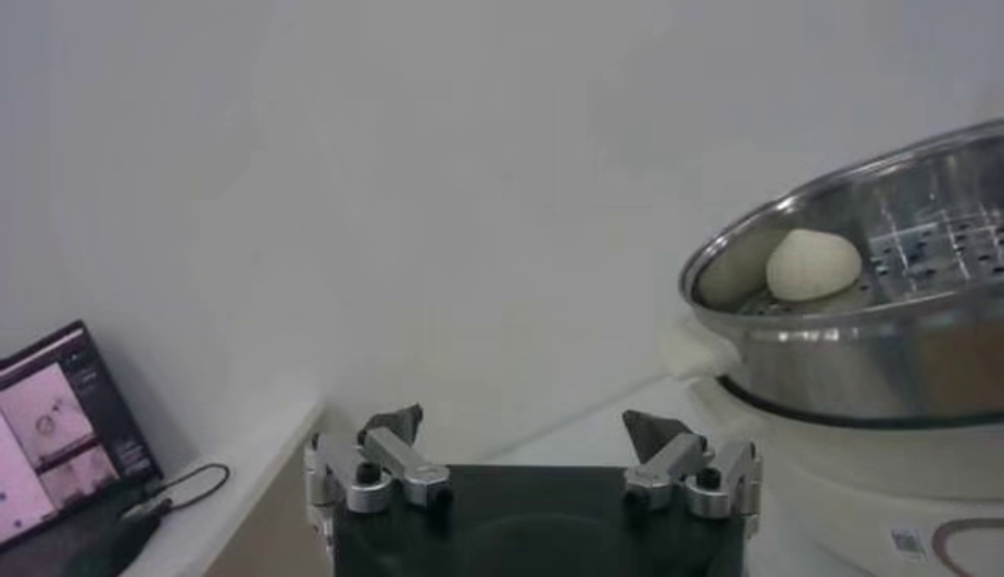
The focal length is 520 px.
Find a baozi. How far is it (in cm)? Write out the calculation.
Location: (811, 264)
Edge pixels: (809, 301), (818, 233)
Size in pixels = sqrt((818 - 809)^2 + (301 - 233)^2) = 69 px
Actual size: about 6.1 cm
Distance = focal length * actual size / size in pixels = 520 * 6.1 / 69 = 46.0 cm
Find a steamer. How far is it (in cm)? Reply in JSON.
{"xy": [879, 328], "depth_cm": 26.7}
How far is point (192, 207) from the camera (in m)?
0.70
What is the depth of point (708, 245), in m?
0.48
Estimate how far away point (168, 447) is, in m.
0.77
